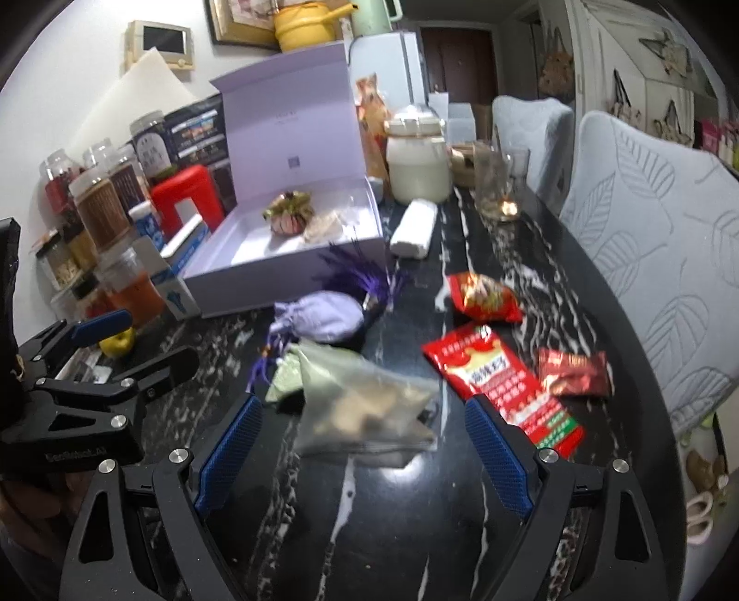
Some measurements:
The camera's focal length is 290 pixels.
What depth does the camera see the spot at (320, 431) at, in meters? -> 0.175
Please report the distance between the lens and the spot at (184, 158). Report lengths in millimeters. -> 361
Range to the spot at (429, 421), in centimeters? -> 18.0
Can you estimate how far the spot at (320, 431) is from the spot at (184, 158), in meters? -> 0.481
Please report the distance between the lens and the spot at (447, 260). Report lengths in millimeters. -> 312
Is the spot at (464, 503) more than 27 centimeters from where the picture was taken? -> No.
